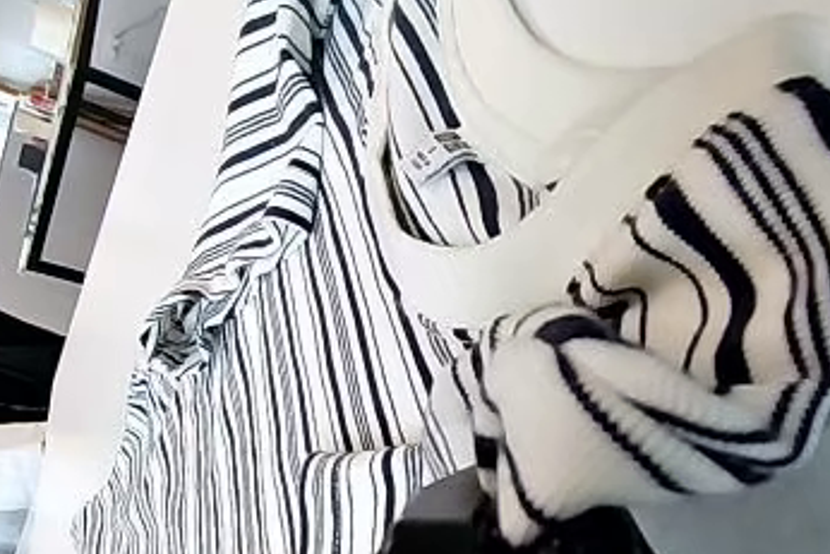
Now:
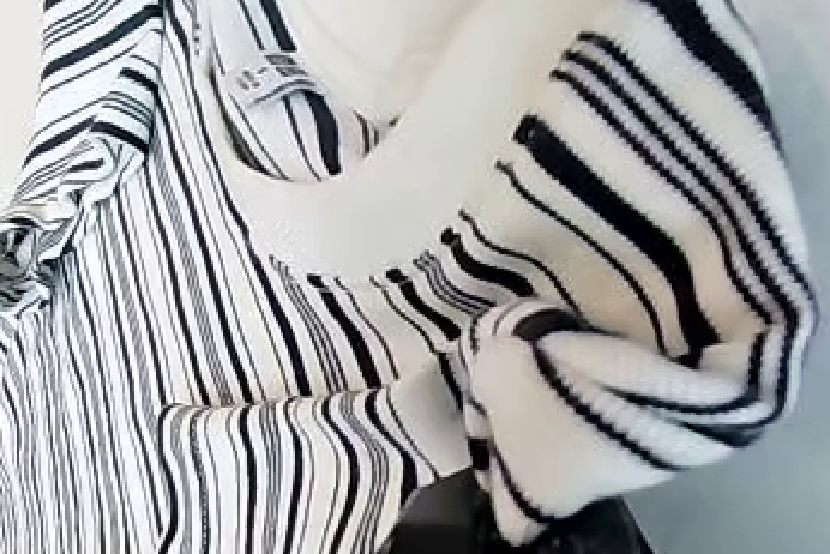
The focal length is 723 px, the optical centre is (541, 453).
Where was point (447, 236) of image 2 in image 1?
moved
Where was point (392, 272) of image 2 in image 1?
hidden
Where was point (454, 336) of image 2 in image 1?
out of view
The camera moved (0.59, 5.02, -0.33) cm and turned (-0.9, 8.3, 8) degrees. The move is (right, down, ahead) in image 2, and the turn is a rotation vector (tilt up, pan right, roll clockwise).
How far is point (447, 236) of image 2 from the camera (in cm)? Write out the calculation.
Match in image 1: it moved, so can't triangulate
Depth by eye ~ 11.1 cm
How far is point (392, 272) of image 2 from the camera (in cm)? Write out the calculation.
Match in image 1: hidden, so can't triangulate
Depth by eye ~ 12.6 cm
